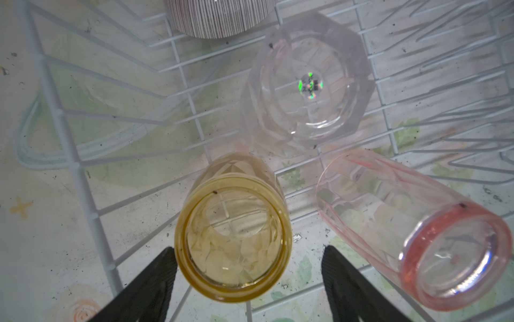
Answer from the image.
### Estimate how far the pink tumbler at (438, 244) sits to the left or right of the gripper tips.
right by 10.1 cm

